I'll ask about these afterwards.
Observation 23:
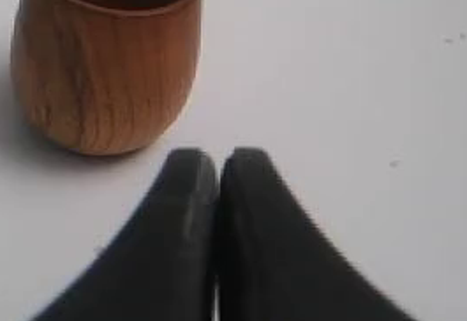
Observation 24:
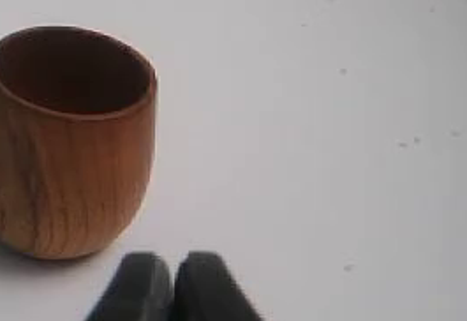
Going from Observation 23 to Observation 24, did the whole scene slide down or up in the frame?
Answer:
down
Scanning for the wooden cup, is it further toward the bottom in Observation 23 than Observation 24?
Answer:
no
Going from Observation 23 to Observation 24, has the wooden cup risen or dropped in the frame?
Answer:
dropped
